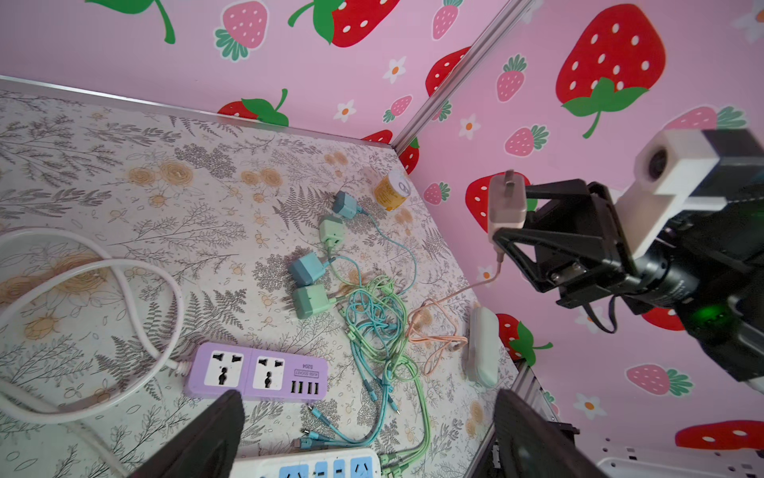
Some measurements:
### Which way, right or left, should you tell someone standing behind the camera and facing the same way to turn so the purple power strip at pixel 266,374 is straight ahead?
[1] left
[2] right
[1] left

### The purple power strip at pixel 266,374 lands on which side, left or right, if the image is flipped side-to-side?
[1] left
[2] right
[2] right

